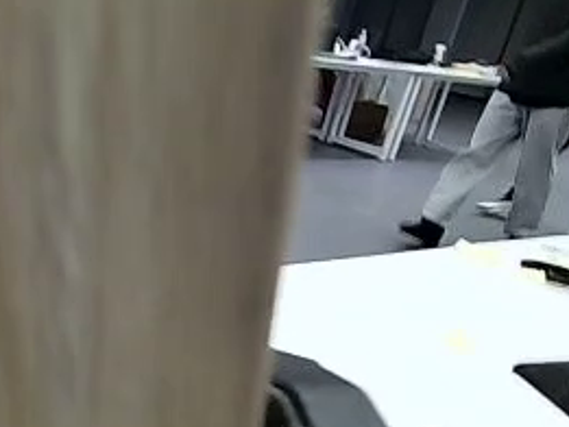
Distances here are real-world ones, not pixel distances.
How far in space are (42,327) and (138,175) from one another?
0.016 meters

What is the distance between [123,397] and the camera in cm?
5.7

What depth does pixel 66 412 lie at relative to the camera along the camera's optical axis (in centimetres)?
5.7

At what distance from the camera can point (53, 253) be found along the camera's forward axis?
5.3 cm

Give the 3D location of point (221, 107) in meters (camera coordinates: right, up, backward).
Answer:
(-0.005, 0.008, -0.052)

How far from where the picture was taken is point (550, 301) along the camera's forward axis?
2.608 ft

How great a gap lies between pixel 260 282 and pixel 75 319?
0.053 ft

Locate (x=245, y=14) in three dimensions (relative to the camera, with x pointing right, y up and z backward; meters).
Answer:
(-0.003, 0.014, -0.051)

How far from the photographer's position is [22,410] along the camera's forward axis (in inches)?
2.25

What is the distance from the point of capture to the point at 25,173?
50 millimetres

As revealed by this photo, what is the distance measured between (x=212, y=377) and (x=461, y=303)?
0.686 m

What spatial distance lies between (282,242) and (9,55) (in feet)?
0.084

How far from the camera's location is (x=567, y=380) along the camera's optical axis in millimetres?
274

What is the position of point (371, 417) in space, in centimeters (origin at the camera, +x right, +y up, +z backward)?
(1.0, -2.2, -7.3)

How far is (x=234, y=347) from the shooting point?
5.7 cm

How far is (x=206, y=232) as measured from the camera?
0.054 metres
